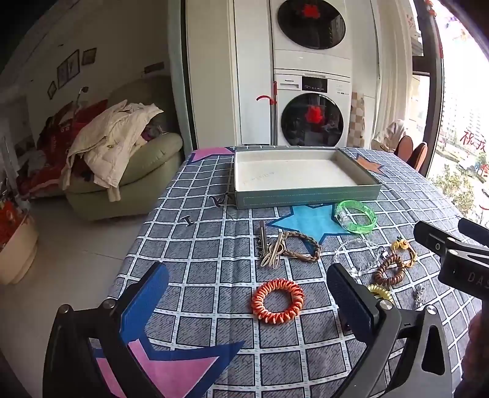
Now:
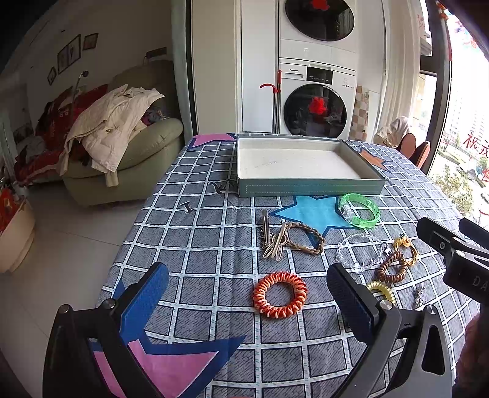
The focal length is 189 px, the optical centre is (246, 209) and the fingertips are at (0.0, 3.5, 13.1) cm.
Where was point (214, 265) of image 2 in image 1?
[213, 275]
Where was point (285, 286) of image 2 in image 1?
[283, 293]
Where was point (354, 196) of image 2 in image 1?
[351, 203]
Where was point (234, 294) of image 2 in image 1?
[233, 302]
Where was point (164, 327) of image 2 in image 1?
[166, 334]
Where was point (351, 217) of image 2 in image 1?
[347, 223]
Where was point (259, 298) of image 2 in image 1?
[257, 305]
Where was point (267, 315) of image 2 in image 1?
[266, 320]
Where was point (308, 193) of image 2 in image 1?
[305, 202]
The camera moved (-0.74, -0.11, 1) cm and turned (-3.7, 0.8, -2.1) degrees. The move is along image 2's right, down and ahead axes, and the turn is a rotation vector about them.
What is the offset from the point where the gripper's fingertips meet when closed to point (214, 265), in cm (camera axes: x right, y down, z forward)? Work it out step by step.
In image 1: (213, 275)
Lens distortion: small
With the camera's turn undone = (213, 275) rotated by (3.7, -0.8, 2.1) degrees = (209, 260)
Shift in x = 209 - 214 = -5 px, too small to triangulate
Estimated depth ≈ 21.3 cm
Right of the camera ≈ -3.8 cm
Down from the camera ≈ 6.5 cm
Offset = (right, down, depth) - fingertips = (-3.8, 6.5, 21.3) - (0.0, 3.5, 13.1) = (-3.8, 3.0, 8.2) cm
Would closing now pinch that exact spot? no
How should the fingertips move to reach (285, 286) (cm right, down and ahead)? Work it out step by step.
In image 1: (283, 293)
Lens distortion: small
With the camera's turn undone = (283, 293) rotated by (3.7, -0.8, 2.1) degrees = (277, 280)
Shift in x = 277 - 285 = -8 px, too small to triangulate
Estimated depth ≈ 18.9 cm
Right of the camera ≈ 4.3 cm
Down from the camera ≈ 8.3 cm
Offset = (right, down, depth) - fingertips = (4.3, 8.3, 18.9) - (0.0, 3.5, 13.1) = (4.3, 4.8, 5.8) cm
Would closing now pinch that exact spot? no
